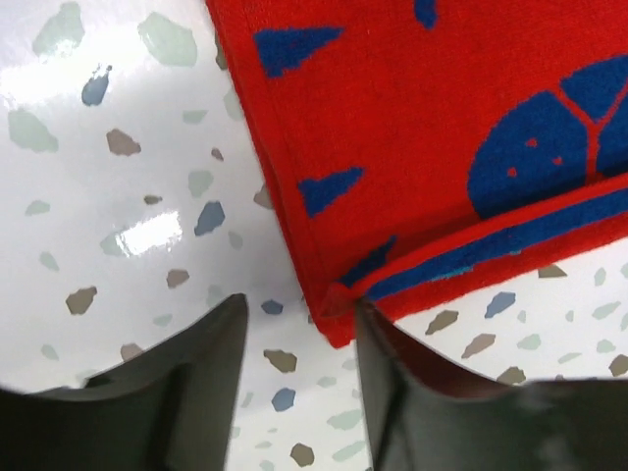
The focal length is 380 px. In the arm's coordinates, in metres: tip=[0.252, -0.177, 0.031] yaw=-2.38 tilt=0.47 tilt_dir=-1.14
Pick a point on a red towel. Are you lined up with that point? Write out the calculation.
Red towel: pixel (442, 139)
Going straight down, the gripper lands at: (293, 279)
Error right in the image ~ 0.057 m
Error up in the image ~ 0.059 m
Image right, in the arm's axes = (cos(yaw), sin(yaw)) = (cos(-2.38), sin(-2.38)) = (-0.724, -0.690)
Image up, in the arm's axes = (-sin(yaw), cos(yaw)) = (0.690, -0.724)
Move = error right * image right + error up * image up = 0.057 * (-0.724, -0.690) + 0.059 * (0.690, -0.724) = (-0.001, -0.082) m
Target = tip + move = (0.252, -0.177) + (-0.001, -0.082) = (0.251, -0.259) m
Length of the move = sqrt((-0.001)**2 + (-0.082)**2) = 0.082 m
Lined up (within 0.02 m)? 0.082 >= 0.02, so no
